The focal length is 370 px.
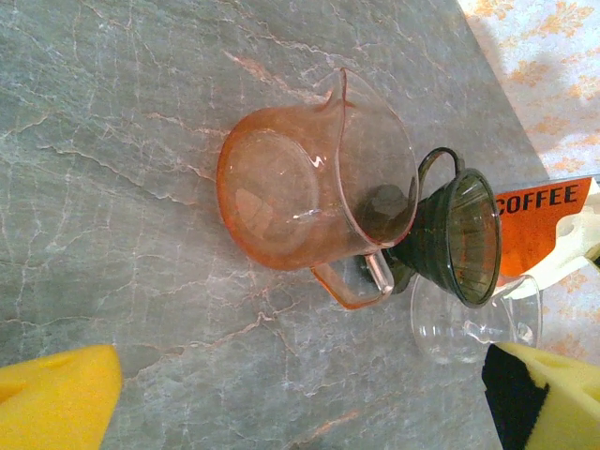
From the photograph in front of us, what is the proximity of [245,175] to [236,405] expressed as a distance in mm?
140

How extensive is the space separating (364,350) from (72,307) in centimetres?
22.6

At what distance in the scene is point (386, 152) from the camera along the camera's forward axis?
21.7 centimetres

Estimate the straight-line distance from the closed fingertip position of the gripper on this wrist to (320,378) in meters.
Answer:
0.197

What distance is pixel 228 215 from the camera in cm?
21.0

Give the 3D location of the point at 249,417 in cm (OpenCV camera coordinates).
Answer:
(-2.9, 12.0, 22.9)

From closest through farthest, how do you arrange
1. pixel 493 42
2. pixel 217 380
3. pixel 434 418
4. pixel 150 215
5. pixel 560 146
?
pixel 150 215 < pixel 217 380 < pixel 434 418 < pixel 493 42 < pixel 560 146

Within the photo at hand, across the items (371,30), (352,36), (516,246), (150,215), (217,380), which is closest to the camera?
(150,215)

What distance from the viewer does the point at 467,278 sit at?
0.307 m

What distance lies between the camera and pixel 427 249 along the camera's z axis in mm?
264

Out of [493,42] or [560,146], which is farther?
[560,146]

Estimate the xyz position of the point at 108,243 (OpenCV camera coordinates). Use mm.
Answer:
(-91, 8, 178)

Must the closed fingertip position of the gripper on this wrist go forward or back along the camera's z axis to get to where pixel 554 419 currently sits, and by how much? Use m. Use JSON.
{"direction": "back", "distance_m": 0.025}

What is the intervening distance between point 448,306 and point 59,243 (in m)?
0.371

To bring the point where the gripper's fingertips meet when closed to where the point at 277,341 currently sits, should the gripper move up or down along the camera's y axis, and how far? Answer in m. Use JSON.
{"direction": "down", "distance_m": 0.043}

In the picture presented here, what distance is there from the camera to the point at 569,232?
408 millimetres

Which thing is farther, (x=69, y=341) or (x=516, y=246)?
(x=516, y=246)

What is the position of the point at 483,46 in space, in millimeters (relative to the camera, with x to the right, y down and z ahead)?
(275, -263, 536)

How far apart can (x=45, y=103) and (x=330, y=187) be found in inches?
5.23

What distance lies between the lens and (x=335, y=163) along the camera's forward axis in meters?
0.161

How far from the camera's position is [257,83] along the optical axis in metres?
0.246

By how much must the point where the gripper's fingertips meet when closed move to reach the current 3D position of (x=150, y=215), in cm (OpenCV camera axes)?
(-7.7, -4.0, 9.9)

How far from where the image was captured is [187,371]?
0.203 metres

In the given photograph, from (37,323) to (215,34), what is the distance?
0.184 meters

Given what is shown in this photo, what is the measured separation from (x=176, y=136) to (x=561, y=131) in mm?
728

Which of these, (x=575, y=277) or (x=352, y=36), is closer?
(x=352, y=36)

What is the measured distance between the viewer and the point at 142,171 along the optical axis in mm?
190
